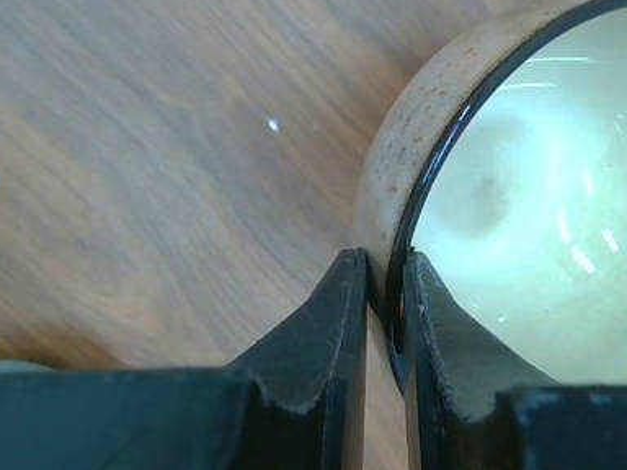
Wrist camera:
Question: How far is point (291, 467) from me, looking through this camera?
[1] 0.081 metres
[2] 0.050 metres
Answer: [2]

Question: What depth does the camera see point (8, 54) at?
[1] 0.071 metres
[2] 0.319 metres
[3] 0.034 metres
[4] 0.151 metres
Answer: [2]

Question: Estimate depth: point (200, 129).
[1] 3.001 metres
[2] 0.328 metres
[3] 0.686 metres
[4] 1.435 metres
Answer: [2]

